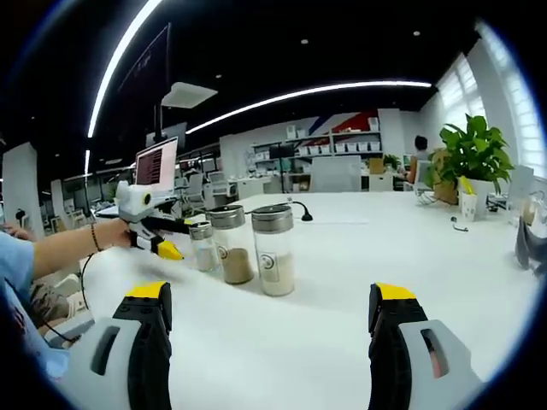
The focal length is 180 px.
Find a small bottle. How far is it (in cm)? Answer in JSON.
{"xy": [272, 221], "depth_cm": 21.6}
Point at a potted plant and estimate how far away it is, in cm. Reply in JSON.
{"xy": [390, 160], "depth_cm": 251.1}
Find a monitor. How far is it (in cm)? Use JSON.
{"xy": [155, 161], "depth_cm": 66.8}
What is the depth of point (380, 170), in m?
2.466
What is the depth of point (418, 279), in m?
0.192
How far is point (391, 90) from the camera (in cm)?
326.6
